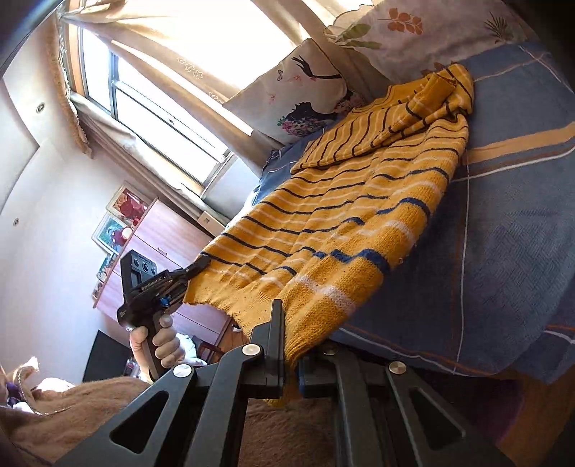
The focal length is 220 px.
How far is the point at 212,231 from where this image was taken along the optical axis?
1703 mm

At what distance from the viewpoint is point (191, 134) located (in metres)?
1.26

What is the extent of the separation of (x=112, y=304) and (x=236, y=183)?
1.33 metres

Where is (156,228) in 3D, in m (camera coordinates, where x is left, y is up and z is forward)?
(1.058, 0.158, 1.623)

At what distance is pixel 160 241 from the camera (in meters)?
1.63

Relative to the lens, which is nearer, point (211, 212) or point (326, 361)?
point (326, 361)

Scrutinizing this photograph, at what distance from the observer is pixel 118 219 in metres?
1.70

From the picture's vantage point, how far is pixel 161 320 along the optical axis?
0.843 ft

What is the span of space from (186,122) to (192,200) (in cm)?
58.7

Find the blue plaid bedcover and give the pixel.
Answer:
[510,230]

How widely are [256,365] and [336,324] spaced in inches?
1.45

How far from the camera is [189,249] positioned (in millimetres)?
1767

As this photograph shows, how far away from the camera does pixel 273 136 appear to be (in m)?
0.66

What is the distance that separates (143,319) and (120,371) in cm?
176.7

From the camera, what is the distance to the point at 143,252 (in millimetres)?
1543

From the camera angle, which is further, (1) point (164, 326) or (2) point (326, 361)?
(1) point (164, 326)

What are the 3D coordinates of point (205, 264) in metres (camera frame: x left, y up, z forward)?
(0.110, -0.025, 0.294)

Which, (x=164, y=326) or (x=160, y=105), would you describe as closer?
(x=164, y=326)
